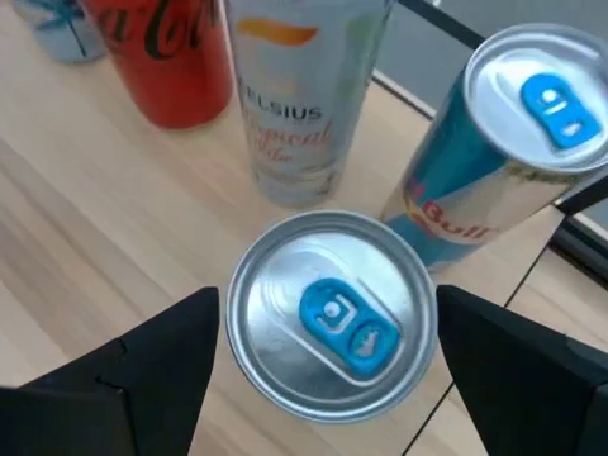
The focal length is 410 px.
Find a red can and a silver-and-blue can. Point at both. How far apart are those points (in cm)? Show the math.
Red can: at (162, 33), depth ~ 19.2 cm
Silver-and-blue can: at (542, 114), depth ~ 12.3 cm
Gap across the image ~ 14.8 cm
Depth gap = 19.2 - 12.3 = 6.9 cm
Distance = sqrt(gap across the image**2 + depth gap**2) = sqrt(14.8**2 + 6.9**2) = 16.3 cm
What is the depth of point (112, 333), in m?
0.27
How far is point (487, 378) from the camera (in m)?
0.08
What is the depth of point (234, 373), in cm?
26.4
